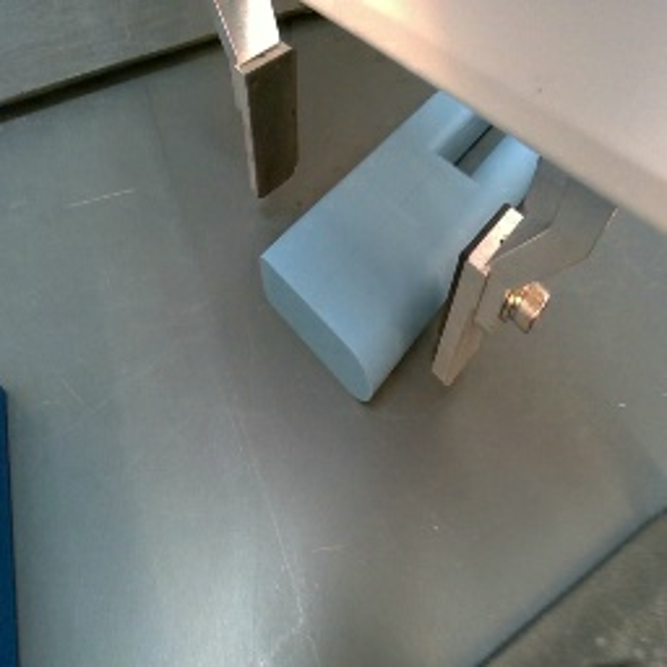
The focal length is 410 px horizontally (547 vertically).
depth of pixel (535, 204)
A: 5 cm B: 10 cm
B
Estimate the camera's range to pixel (381, 475).
A: 13 cm B: 6 cm
A
What's the front-to-back distance from pixel (496, 29) to pixel (225, 644), relative to the camera?
A: 17 cm B: 33 cm C: 4 cm D: 9 cm
C
Can you tell how far pixel (493, 548) is from the camera?
A: 12 cm B: 5 cm C: 25 cm
A
